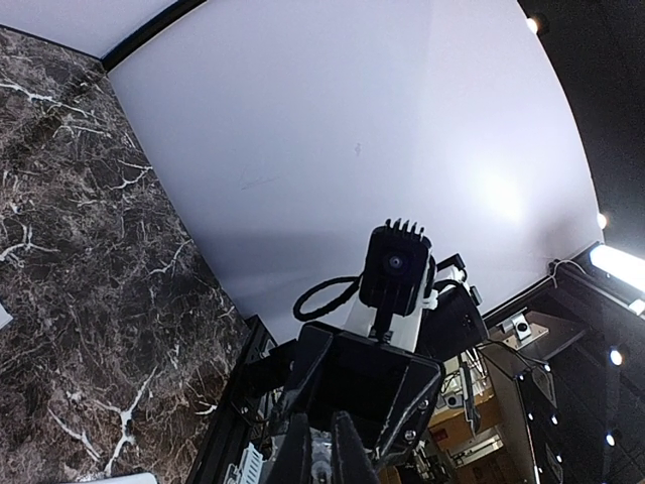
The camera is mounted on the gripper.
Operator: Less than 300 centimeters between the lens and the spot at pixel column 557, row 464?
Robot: No
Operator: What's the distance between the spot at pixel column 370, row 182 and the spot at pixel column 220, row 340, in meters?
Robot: Best guess: 0.443 meters.
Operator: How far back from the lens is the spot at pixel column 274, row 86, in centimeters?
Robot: Maybe 69.1 centimeters.
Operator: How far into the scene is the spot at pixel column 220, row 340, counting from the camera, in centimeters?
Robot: Maybe 59.4 centimeters.
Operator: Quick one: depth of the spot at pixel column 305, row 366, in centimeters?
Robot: The spot at pixel column 305, row 366 sits about 17.3 centimeters away.
